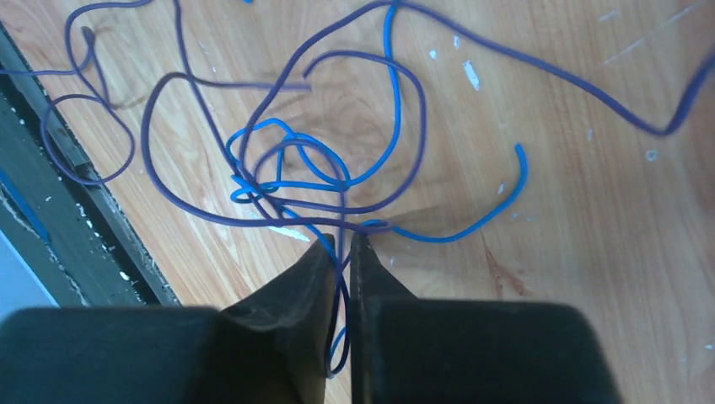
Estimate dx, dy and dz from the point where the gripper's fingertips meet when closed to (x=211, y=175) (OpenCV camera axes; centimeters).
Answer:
(-6.2, -3.0, 2.3)

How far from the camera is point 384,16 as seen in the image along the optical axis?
11.2cm

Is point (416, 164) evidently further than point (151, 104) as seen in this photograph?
No

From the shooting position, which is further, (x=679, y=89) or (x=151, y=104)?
(x=151, y=104)

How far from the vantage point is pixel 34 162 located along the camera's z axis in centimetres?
23.0

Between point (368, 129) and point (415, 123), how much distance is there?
0.057ft

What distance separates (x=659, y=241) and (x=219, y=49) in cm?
16.5

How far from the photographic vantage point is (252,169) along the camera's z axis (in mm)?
160

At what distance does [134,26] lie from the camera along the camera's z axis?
0.15 meters

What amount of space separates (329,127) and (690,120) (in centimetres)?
10.6

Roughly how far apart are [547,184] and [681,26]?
49mm

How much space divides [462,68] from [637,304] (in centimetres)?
9.7

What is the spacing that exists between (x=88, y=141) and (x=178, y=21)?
0.10 m

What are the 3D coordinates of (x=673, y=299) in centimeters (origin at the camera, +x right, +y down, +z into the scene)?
(10.1, 3.2, 11.4)

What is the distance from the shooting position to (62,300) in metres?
0.30

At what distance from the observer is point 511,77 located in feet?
0.34

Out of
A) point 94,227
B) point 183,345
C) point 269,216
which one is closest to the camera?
point 183,345

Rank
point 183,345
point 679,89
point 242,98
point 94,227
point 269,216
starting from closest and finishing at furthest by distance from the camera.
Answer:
point 183,345 → point 679,89 → point 242,98 → point 269,216 → point 94,227

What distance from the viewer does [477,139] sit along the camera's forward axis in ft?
0.38

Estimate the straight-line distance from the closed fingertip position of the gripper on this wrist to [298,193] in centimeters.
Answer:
2.8

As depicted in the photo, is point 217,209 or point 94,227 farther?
point 94,227

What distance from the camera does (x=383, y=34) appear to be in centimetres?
11.4

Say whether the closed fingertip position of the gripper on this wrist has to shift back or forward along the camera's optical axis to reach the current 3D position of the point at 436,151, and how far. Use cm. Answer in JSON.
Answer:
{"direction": "back", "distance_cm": 2.6}

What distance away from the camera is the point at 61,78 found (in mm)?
186

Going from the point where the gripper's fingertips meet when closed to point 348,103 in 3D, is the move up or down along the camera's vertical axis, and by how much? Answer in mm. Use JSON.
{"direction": "up", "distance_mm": 52}

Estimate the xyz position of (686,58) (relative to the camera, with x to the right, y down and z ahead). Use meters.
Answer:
(0.082, -0.035, 0.088)

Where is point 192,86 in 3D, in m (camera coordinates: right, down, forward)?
(-0.069, -0.049, 0.153)
